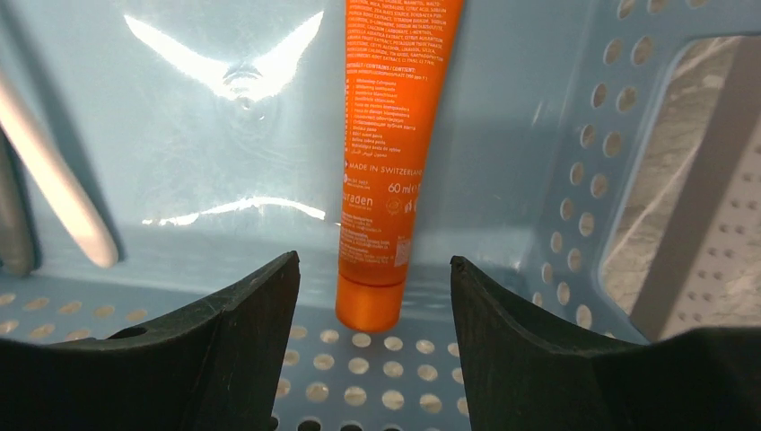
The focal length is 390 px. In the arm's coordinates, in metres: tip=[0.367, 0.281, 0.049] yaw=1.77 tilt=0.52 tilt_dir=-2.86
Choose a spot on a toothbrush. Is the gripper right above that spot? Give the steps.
Toothbrush: pixel (38, 153)
Going straight down, the gripper lands at: (373, 258)
Offset right in the image ≈ -0.138 m
Offset up in the image ≈ 0.038 m
Image right, in the arm's axes = (cos(yaw), sin(yaw)) = (cos(1.77), sin(1.77)) = (-0.198, 0.980)
Image up, in the arm's axes = (-sin(yaw), cos(yaw)) = (-0.980, -0.198)
Move = offset right · image right + offset up · image up = -0.138 · (-0.198, 0.980) + 0.038 · (-0.980, -0.198) = (-0.010, -0.143) m
Goal = tip + move = (0.367, 0.281) + (-0.010, -0.143) = (0.357, 0.138) m
Length of the move = √((-0.010)² + (-0.143)²) = 0.143 m
Lined up (within 0.02 m)? 0.143 ≥ 0.02, so no
